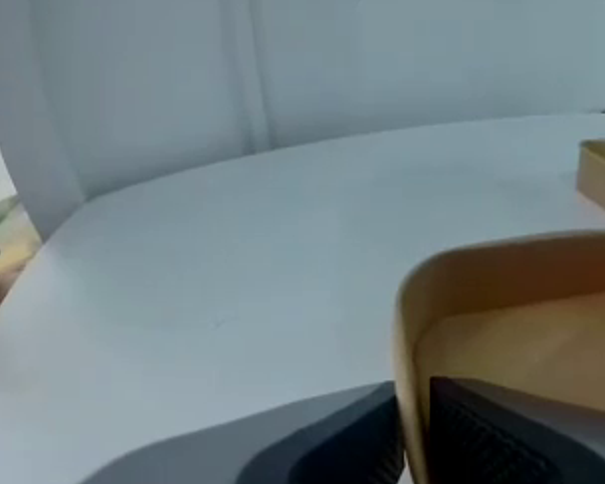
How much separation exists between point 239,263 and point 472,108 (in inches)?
22.78

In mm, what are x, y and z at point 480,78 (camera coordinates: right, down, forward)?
(346, -348, 497)

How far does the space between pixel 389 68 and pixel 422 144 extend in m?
0.180

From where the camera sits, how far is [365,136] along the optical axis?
43.7 centimetres

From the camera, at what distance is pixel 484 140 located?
36.4 cm

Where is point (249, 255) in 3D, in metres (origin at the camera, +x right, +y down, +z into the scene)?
(-0.040, 0.010, 0.237)

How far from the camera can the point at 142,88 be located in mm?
389

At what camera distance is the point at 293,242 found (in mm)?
240

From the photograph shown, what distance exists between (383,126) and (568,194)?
13.86 inches

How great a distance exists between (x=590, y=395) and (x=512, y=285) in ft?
0.235

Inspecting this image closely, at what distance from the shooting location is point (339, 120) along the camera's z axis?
0.483 meters

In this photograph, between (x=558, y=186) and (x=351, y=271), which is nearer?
(x=351, y=271)

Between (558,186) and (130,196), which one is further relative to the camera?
(130,196)

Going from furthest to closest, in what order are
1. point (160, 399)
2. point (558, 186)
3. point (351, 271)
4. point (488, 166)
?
point (488, 166), point (558, 186), point (351, 271), point (160, 399)

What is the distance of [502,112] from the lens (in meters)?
0.553

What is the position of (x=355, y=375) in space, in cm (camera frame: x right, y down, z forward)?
(2.3, 6.5, 13.8)

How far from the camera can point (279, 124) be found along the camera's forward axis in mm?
465

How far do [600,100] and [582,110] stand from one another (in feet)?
0.477

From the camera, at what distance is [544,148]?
0.317 metres

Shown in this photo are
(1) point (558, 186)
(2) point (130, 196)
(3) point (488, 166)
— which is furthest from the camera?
(2) point (130, 196)

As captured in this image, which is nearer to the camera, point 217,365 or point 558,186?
point 217,365

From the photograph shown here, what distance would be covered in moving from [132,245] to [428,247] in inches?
10.47

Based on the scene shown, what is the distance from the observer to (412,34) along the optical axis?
0.430 metres
